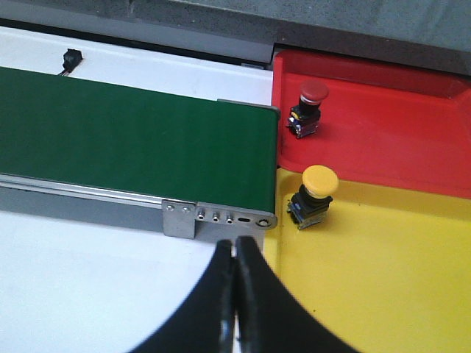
Query: Gust hitting the yellow button at pixel column 319, row 178 on its centre-facing side: would it move right or left in the photo?
Result: right
Query: From the point of view of a person staring straight into this camera, is the red plastic tray at pixel column 394, row 129 toward their right or left?
Result: left
